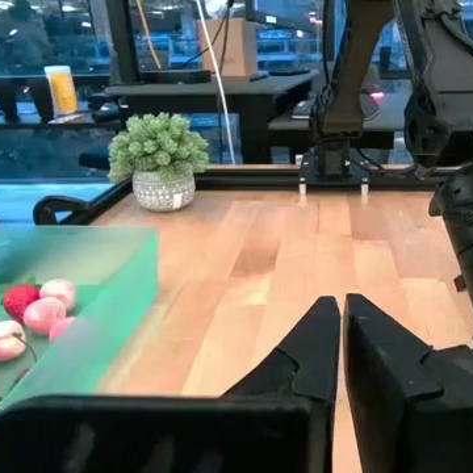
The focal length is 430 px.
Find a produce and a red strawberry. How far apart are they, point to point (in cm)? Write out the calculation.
Produce: at (59, 289), depth: about 40.5 cm
Red strawberry: at (22, 294), depth: about 40.0 cm
Offset in the image plane: about 3.3 cm
Depth offset = 40.5 - 40.0 = 0.5 cm
Total distance = sqrt(offset in the image plane^2 + depth offset^2) = sqrt(3.3^2 + 0.5^2) = 3.3 cm
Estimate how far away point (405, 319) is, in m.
0.398
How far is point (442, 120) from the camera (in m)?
0.291
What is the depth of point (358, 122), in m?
0.688
